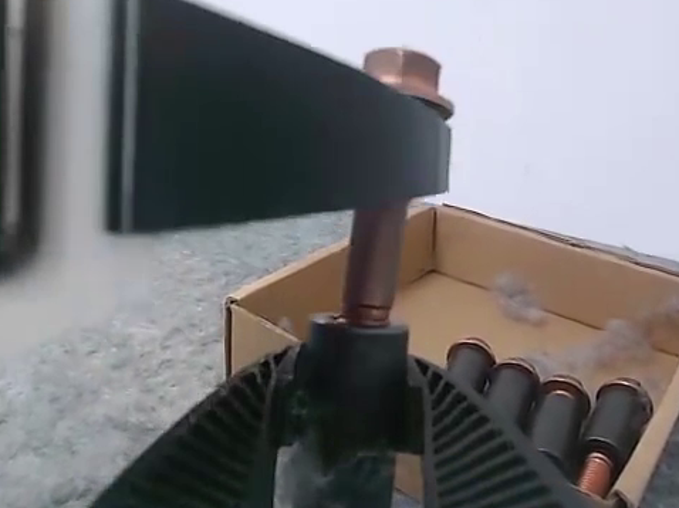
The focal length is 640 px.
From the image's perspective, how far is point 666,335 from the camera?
0.303 meters

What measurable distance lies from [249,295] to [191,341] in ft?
0.199

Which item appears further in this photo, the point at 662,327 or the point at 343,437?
the point at 662,327

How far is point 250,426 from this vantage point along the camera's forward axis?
10.7 centimetres

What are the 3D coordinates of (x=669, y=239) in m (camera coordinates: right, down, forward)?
(0.217, -0.010, 0.413)

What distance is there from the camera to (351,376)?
117 millimetres

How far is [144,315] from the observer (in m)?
0.329

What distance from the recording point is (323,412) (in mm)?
119

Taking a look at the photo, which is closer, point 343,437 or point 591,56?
point 343,437

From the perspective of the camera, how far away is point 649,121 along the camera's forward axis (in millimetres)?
389

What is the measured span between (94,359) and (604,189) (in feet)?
1.068

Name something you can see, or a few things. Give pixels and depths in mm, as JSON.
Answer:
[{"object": "sleeve", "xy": [345, 406], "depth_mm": 118}]

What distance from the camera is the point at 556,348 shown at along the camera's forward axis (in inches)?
12.29

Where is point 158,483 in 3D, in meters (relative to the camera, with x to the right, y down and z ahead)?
(-0.025, 0.032, 0.093)

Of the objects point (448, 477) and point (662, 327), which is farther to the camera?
point (662, 327)

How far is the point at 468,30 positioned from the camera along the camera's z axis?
1.379ft

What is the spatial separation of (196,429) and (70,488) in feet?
0.503
